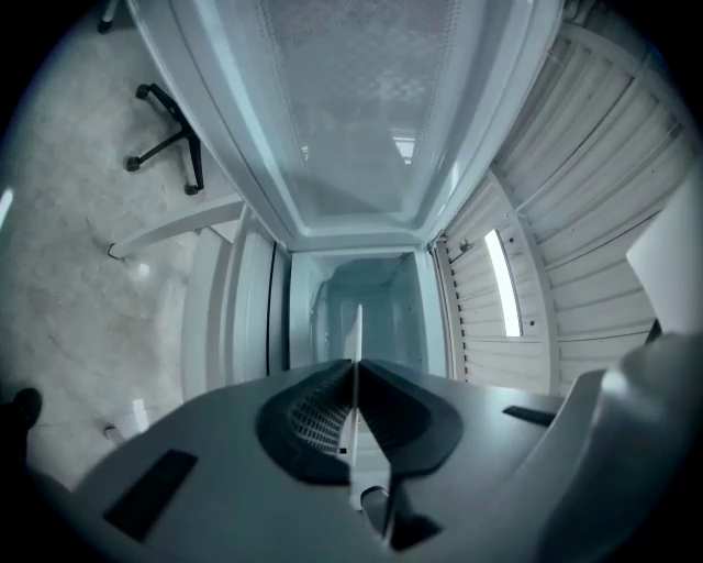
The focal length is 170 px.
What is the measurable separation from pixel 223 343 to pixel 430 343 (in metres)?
0.251

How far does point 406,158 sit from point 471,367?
3024mm

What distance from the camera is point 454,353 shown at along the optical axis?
2384 millimetres

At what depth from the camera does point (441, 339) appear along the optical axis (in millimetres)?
201

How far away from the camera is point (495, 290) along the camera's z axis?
5.690 ft

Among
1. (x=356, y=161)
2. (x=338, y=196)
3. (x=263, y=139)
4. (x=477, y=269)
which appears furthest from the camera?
(x=477, y=269)

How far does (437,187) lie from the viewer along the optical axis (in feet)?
0.501

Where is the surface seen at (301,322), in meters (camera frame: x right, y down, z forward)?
(-0.071, 0.061, 0.220)

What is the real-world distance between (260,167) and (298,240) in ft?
0.382

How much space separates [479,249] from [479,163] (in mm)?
2586

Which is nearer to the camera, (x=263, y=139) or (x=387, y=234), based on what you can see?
(x=263, y=139)

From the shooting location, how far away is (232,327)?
15.9cm

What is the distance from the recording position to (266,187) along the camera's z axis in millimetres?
144

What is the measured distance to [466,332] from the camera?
2.309 m

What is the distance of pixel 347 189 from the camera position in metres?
0.168

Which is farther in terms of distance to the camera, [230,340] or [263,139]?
[230,340]

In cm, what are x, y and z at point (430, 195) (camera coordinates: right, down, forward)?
(8.7, -9.5, 16.6)

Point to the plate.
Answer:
[357, 337]
